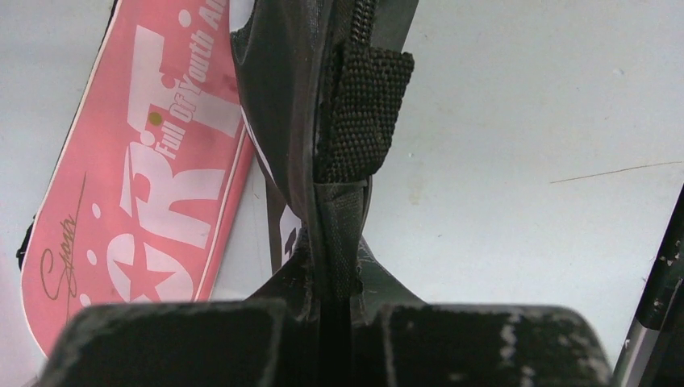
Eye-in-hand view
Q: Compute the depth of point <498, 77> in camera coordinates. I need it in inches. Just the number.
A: 9
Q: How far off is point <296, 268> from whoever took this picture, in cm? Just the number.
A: 10
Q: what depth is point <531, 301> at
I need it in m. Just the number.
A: 0.27
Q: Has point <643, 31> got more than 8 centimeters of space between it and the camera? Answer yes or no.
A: yes
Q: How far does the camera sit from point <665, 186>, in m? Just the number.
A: 0.22
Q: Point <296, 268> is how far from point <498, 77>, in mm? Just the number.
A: 205
